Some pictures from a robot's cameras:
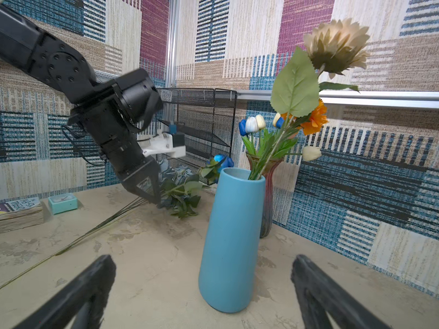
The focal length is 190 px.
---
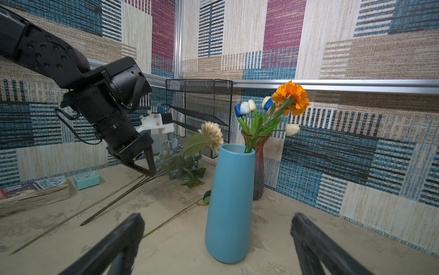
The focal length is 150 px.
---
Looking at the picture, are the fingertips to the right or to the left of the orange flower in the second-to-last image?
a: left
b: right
a
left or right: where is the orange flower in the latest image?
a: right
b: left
a
